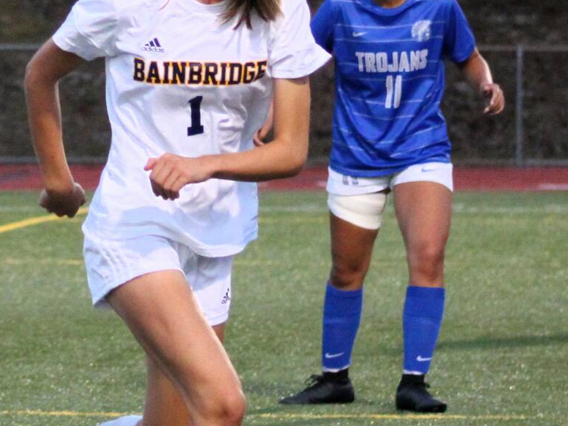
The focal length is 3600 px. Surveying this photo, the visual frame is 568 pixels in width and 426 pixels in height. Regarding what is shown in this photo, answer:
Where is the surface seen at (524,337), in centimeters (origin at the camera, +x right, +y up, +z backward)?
(119, -61, -1783)

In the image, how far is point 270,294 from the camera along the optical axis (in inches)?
846

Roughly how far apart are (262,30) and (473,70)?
21.0 feet

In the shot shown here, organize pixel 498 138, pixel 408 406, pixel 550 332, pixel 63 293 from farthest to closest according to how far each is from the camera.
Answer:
pixel 498 138 → pixel 63 293 → pixel 550 332 → pixel 408 406

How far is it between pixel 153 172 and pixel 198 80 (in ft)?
1.90

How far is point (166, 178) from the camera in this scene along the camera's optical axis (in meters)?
7.36

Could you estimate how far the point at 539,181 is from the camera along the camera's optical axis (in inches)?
1652

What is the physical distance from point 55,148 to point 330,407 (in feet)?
18.7

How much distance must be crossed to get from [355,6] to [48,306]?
6.53 meters

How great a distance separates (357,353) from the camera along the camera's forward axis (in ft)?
55.5

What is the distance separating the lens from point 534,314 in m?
19.6

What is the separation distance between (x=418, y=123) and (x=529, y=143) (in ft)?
117

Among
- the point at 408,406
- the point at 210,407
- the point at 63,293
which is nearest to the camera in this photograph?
the point at 210,407

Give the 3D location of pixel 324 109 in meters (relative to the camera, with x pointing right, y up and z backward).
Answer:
(0.58, 1.49, -52.04)

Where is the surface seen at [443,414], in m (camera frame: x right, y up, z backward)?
(0.60, -0.76, -13.64)

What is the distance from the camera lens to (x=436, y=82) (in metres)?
14.3

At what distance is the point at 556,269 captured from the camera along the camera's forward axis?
2385 centimetres

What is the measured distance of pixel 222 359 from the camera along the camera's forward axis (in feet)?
25.3

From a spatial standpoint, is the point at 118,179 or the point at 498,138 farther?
the point at 498,138

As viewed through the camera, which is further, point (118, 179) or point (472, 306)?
point (472, 306)

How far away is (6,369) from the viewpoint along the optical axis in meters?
15.9

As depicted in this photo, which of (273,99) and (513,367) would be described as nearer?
(273,99)

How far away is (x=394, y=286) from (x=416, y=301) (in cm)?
848
